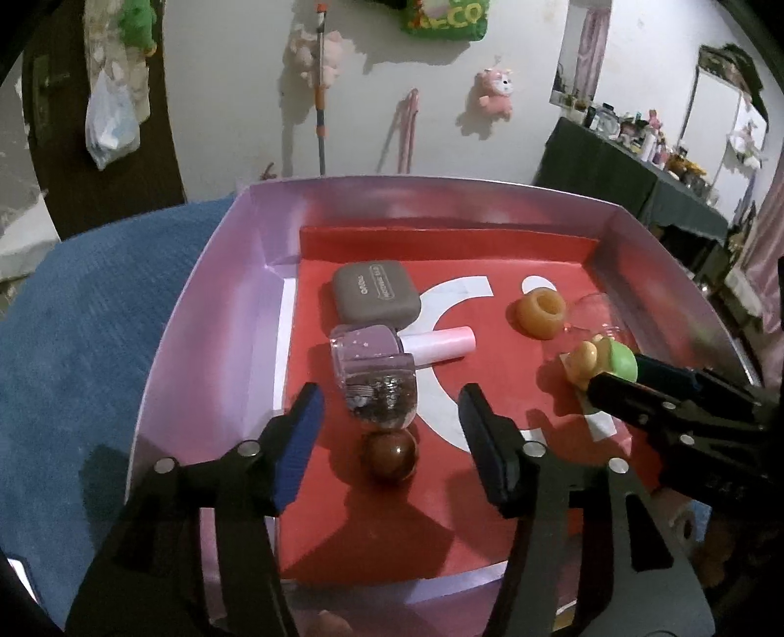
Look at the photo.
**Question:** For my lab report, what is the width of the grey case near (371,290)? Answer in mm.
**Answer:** 50 mm

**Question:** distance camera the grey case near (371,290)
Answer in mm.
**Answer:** 176 mm

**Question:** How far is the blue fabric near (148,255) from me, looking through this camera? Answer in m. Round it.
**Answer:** 0.22 m

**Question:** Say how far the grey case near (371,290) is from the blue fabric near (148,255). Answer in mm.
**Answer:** 228 mm

